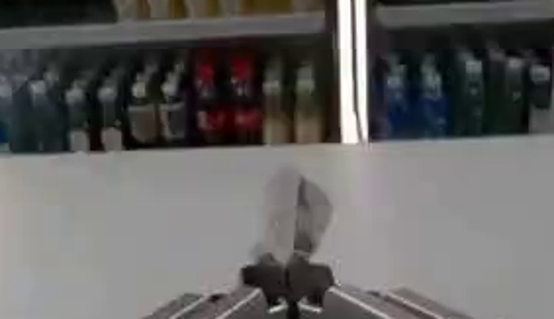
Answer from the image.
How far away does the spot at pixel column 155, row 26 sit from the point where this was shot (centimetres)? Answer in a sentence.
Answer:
The distance between the lens and the spot at pixel column 155, row 26 is 129 cm.
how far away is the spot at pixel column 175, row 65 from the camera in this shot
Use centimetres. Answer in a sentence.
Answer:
In this image, the depth of the spot at pixel column 175, row 65 is roughly 150 cm.
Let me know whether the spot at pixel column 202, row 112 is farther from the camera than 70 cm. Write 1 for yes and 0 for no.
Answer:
1
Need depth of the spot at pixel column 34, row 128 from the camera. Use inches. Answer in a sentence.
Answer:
The spot at pixel column 34, row 128 appears at a camera distance of 56 in.
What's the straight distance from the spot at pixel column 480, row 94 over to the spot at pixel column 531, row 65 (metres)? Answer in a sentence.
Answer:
The spot at pixel column 531, row 65 lies at a distance from the spot at pixel column 480, row 94 of about 0.12 m.
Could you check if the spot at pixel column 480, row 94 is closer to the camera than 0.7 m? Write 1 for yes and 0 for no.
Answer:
0
